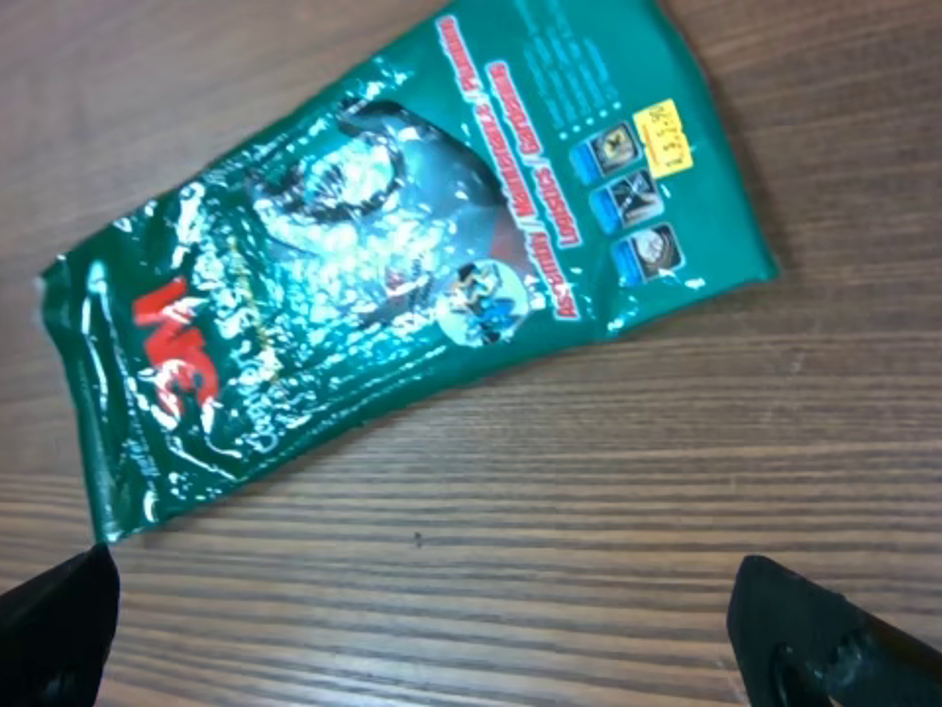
> Is the yellow label over to the right of my hand?
Yes.
> From the camera's view, to reach the green pouch, which way must the yellow label travel horizontally?
Left.
